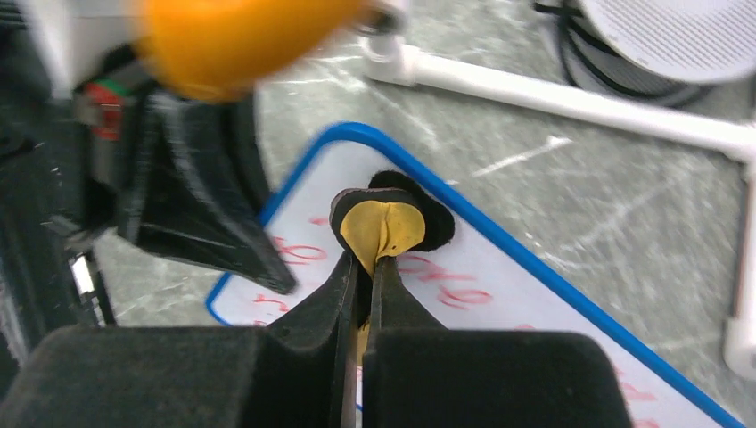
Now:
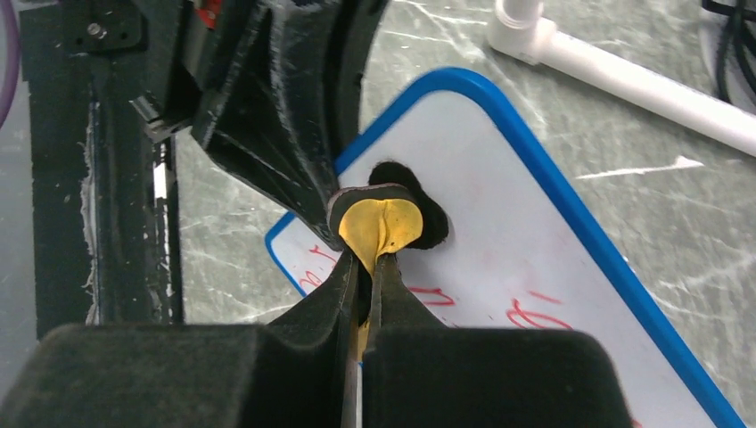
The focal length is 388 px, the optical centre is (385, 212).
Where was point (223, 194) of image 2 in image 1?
[152, 272]
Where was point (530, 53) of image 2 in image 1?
[404, 78]
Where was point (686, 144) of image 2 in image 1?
[553, 126]
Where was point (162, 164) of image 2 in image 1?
[81, 258]
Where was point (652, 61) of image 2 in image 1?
[509, 62]
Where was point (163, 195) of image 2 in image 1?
[89, 289]
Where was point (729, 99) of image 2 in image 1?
[576, 82]
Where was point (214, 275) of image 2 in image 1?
hidden
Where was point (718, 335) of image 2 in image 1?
[615, 278]
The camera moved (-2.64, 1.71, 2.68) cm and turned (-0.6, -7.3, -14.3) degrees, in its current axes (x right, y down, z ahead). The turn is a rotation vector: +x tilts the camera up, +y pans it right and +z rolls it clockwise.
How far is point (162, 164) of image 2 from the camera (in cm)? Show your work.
In image 1: (81, 258)
Lens distortion: small
Without the rotation = (81, 258) rotated by (0.6, 7.3, 14.3) degrees = (152, 186)
Disparity in y = 186 - 164 = 22 px
Pixels from centre = 186 - 212 = -26 px
Depth = (focal length * move down - pixels from centre * move ahead) / disparity = (388 * 1.71 - (-26) * 2.68) / 22 = (663.48 - (-69.68)) / 22 = 733.16 / 22 = 33.3 cm
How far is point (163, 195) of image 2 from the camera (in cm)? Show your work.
In image 1: (89, 289)
Lens distortion: small
Without the rotation = (89, 289) rotated by (0.6, 7.3, 14.3) degrees = (152, 215)
Disparity in y = 215 - 195 = 20 px
Pixels from centre = 215 - 212 = 3 px
Depth = (focal length * move down - pixels from centre * move ahead) / disparity = (388 * 1.71 - 3 * 2.68) / 20 = (663.48 - 8.04) / 20 = 655.44 / 20 = 32.8 cm
